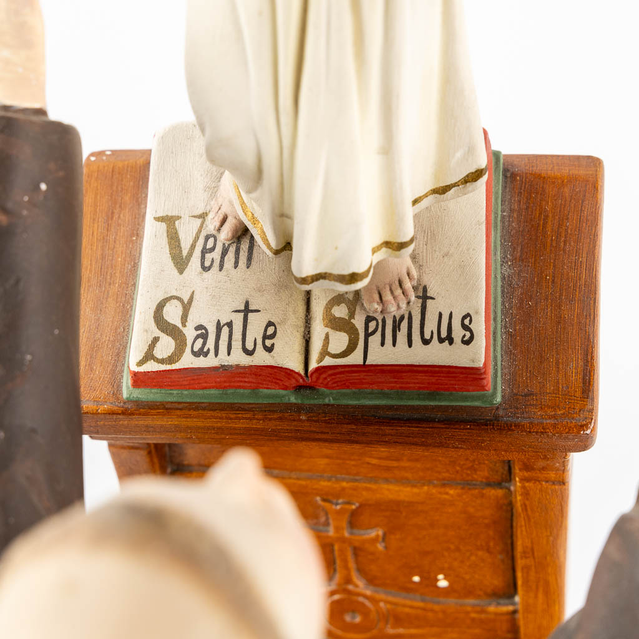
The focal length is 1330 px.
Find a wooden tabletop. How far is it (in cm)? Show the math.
Pixel: (528, 327)
Opposite edges: (80, 335), (597, 323)
Span in pixels = √((597 − 80)² + (335 − 323)²) = 517 px
Real span ≈ 16.4 cm
Distance = focal length × real span / span in pixels = 1330 × 16.4 / 517 = 42.2 cm
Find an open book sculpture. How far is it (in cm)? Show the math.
Pixel: (295, 327)
Opposite edges: (139, 287), (497, 325)
Span in pixels = √((497 − 139)² + (325 − 287)²) = 360 px
Real span ≈ 10.9 cm
Distance = focal length × real span / span in pixels = 1330 × 10.9 / 360 = 40.3 cm
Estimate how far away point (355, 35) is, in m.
0.319
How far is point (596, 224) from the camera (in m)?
0.426
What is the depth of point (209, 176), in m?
0.427
